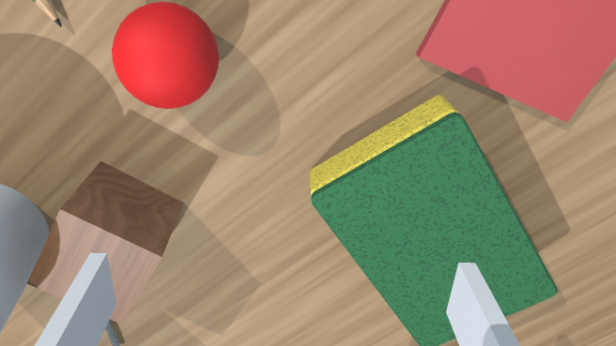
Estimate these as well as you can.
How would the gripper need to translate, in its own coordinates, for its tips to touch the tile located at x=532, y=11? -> right: 9.6cm, up: 3.6cm, forward: 11.6cm
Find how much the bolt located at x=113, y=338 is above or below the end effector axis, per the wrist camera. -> down: 14.4cm
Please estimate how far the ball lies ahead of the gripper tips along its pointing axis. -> about 8.3cm
